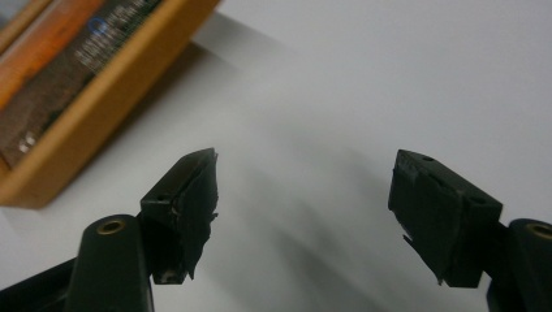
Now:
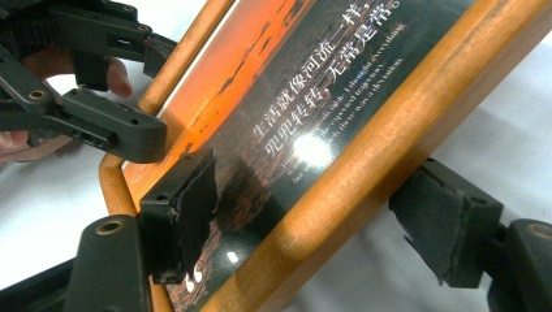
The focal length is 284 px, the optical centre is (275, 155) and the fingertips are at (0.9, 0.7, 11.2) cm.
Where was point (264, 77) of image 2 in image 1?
[89, 25]
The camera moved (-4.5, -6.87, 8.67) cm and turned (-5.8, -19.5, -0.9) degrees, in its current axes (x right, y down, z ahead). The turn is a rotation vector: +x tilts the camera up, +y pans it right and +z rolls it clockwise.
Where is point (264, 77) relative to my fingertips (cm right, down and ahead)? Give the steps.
Same point in image 1: (89, 25)
Lens distortion: small
Corrected for the turn = (89, 25) rotated by (5.8, 19.5, 0.9) degrees = (202, 8)
Disparity in y = 8 - 77 = -69 px
Pixels from centre = 8 - 155 = -147 px
Depth = (focal length × move down - pixels from centre × move ahead) / disparity = (284 × (-6.87) - (-147) × 8.67) / (-69) = (-1951.08 - (-1274.49)) / (-69) = -676.59 / (-69) = 9.8 cm
Right of the camera = (x - centre x) × depth / focal length = (264 - 275) × 9.8 / 284 = -0.4 cm
Down from the camera = (y - centre y) × depth / focal length = (77 - 155) × 9.8 / 284 = -2.7 cm
From the fingertips = (right, down, depth) - fingertips = (-0.4, -2.7, 9.8) - (0.9, 0.7, 11.2) = (-1.3, -3.4, -1.4) cm
If I closed now, would that point be between the fingertips? no
